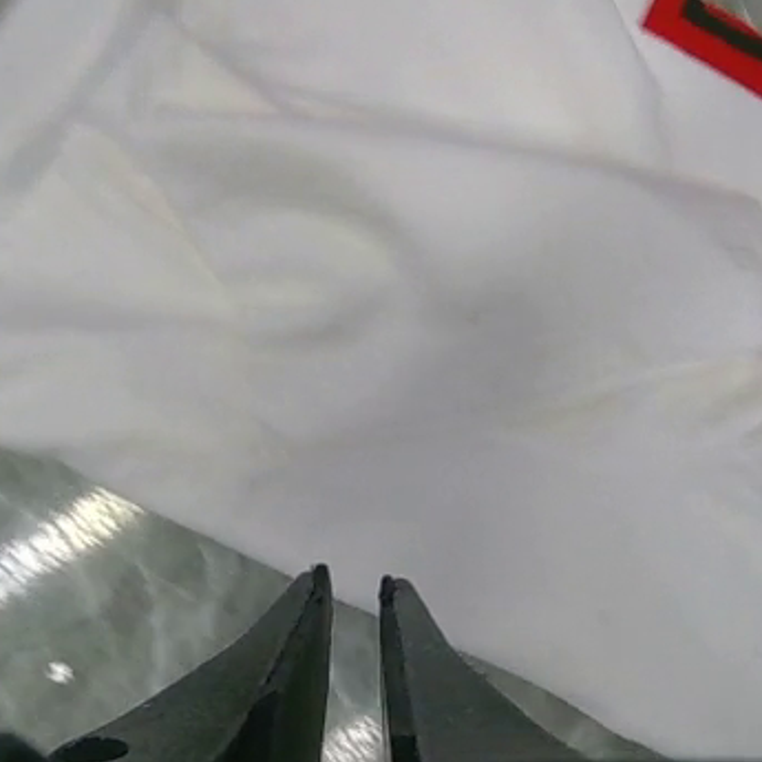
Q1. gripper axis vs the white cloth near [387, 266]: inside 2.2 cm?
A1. Nope

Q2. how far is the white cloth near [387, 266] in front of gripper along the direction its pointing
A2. The white cloth near [387, 266] is 15.7 cm ahead.

